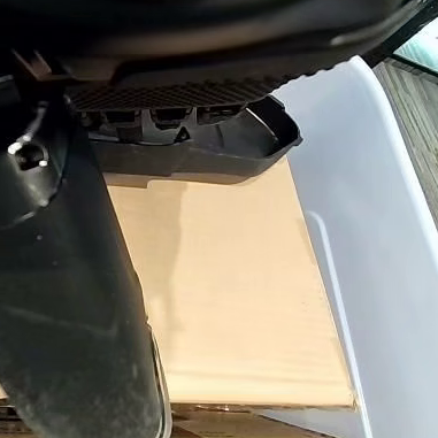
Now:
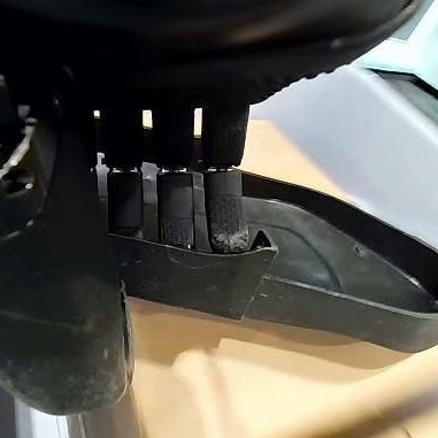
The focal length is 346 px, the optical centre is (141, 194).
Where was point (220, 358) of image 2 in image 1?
hidden
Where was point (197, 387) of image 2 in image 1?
hidden
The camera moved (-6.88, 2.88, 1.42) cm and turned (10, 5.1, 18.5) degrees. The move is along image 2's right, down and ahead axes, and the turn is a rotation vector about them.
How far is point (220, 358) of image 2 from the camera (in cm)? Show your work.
In image 1: hidden, so can't triangulate
Depth by eye: about 18.7 cm
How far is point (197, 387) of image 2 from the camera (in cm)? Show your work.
In image 1: hidden, so can't triangulate
Depth by eye: about 17.5 cm
